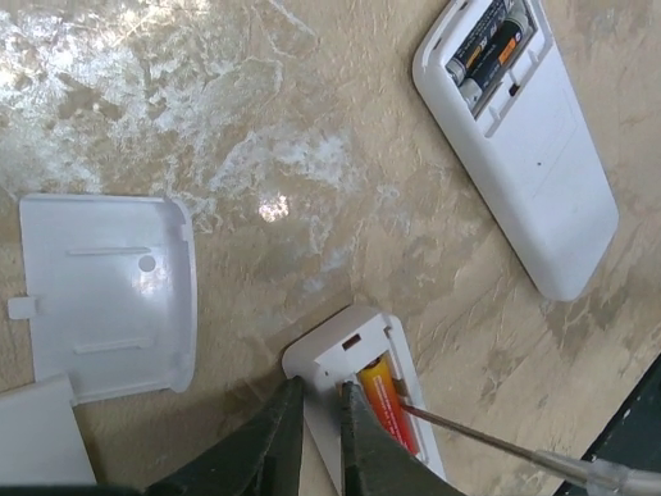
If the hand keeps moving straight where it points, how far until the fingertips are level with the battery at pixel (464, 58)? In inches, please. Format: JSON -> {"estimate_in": 3}
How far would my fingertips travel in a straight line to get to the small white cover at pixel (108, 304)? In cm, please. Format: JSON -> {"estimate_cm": 6}
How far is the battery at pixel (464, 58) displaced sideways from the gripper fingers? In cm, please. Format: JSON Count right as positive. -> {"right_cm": 4}
